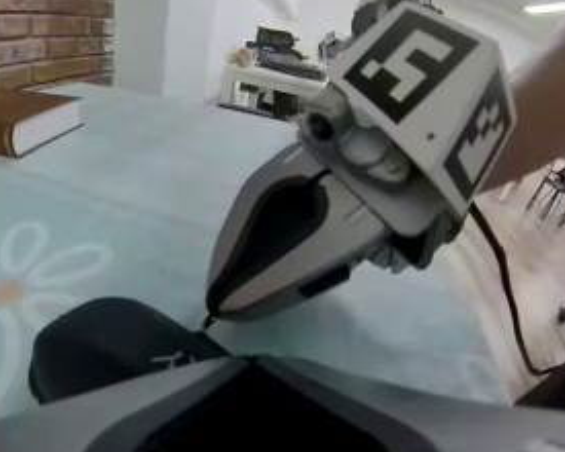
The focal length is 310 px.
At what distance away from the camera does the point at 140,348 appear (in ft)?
0.351

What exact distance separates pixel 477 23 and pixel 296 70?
4568mm

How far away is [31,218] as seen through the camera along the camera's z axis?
21.9cm

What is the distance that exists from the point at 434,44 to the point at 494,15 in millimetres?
6176

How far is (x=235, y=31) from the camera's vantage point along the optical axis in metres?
2.171

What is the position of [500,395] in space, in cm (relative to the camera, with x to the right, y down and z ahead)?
(16.1, 12.3, 19.1)

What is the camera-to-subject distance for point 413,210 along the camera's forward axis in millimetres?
141

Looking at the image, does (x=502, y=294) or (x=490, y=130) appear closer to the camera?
(x=490, y=130)

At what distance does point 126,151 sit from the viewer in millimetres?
375

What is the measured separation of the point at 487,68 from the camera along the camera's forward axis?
0.108 metres

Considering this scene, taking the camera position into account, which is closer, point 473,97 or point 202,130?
point 473,97

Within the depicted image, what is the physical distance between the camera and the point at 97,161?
33.2cm

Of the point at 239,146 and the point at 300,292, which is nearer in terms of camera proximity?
the point at 300,292

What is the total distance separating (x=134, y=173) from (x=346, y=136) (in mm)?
267

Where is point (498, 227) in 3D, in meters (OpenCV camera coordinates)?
(1.903, 0.025, 2.493)

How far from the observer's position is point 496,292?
1.676m

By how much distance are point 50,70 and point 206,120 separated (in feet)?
1.594
